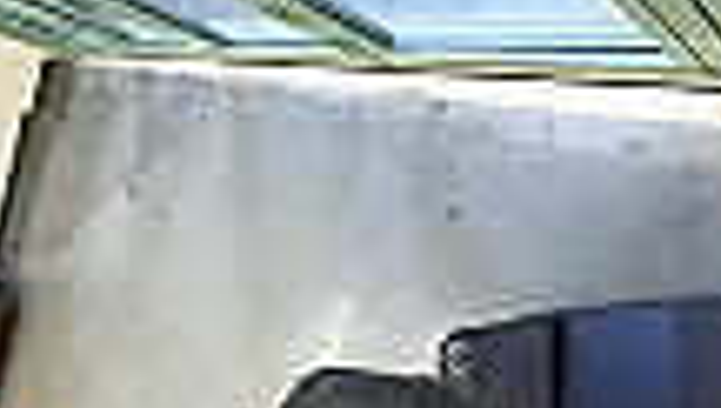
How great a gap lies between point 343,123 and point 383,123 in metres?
0.166

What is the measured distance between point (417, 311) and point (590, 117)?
1.911ft

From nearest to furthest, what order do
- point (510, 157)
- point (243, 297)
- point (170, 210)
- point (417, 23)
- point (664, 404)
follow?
point (664, 404), point (510, 157), point (417, 23), point (243, 297), point (170, 210)

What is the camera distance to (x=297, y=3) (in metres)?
1.355

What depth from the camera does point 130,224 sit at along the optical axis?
2.655m

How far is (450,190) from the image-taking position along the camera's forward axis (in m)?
1.392

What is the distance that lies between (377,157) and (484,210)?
390mm

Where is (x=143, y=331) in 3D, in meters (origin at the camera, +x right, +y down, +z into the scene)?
(-0.825, 0.490, 2.398)

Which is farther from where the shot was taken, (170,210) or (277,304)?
(170,210)

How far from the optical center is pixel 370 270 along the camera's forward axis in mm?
1537

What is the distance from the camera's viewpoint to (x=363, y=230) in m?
1.585

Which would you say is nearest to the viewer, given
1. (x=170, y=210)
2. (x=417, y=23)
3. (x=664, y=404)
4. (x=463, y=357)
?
(x=664, y=404)

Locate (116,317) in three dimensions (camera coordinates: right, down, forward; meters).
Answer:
(-0.996, 0.472, 2.589)

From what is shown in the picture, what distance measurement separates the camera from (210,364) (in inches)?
79.08

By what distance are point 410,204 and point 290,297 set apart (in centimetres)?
50.9

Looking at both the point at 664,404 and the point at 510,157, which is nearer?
the point at 664,404

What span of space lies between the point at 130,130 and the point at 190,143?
0.597 m

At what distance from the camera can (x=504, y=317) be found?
122.3 centimetres

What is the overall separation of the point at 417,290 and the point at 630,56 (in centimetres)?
68.6

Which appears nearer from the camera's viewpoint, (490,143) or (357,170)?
(490,143)

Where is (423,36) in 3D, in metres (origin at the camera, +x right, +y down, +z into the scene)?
(0.156, -0.404, 1.466)

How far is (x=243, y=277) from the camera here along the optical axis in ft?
6.429

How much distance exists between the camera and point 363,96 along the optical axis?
168.0 cm
